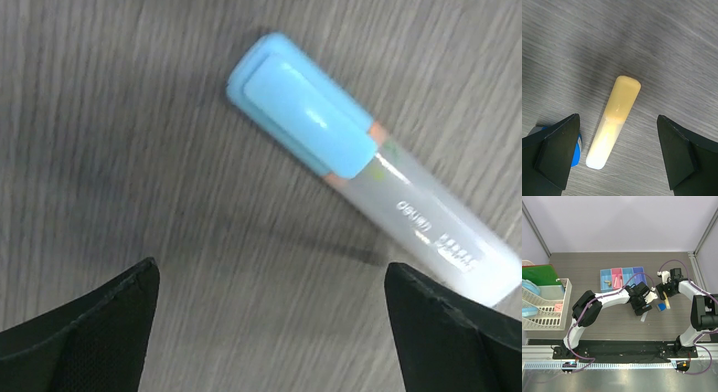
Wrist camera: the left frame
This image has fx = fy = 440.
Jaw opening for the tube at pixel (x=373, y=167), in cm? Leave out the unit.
2.3

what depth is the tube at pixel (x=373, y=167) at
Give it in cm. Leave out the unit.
12.9

